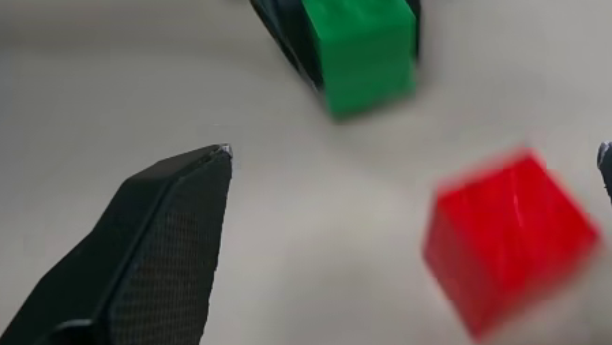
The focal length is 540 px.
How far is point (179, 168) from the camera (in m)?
0.08
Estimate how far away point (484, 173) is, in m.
0.13
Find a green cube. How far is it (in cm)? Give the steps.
Position in the image: (364, 25)
Endpoints: (316, 46), (415, 23)
Apparent size = sqrt((415 - 316)^2 + (46 - 23)^2) = 102 px
Physical size: about 3.1 cm
Depth = focal length * physical size / apparent size = 540 * 3.1 / 102 = 16.4 cm
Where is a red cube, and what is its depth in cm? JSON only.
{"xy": [510, 236], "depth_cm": 12.1}
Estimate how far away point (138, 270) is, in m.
0.06
